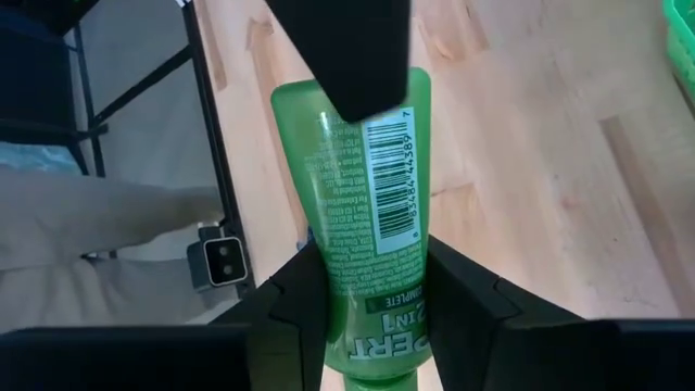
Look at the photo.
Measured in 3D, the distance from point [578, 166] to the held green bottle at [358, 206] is 222 millimeters.
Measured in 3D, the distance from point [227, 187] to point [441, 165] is 230 millimeters.
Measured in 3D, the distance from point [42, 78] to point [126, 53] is 584 millimeters.
